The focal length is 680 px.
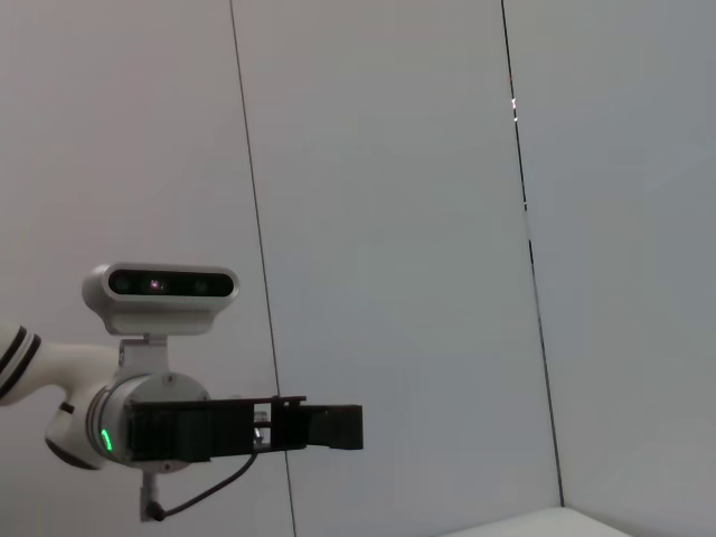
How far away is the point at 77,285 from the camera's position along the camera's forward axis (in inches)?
33.33

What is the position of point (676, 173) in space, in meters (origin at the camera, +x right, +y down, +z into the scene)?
(0.377, -0.117, 0.830)

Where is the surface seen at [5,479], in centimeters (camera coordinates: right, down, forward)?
(-42.1, 24.4, 79.7)

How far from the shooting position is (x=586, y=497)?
1015 mm

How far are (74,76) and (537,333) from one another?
2.451ft

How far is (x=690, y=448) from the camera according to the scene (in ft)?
2.780

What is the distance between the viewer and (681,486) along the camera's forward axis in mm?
864

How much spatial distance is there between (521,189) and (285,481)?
1.856ft

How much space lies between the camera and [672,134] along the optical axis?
83.0 cm

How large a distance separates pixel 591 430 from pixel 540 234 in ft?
0.977

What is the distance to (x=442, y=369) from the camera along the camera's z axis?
1.010 m

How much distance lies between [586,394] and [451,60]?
53.8cm

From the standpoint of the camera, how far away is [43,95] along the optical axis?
0.848m

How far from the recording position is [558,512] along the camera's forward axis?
1022 mm

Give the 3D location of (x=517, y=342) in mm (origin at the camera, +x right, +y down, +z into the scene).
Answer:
(234, 113, 1047)

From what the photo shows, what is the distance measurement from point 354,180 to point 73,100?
0.380 meters

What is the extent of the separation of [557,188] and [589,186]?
0.060m

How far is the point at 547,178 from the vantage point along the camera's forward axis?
1.018 meters
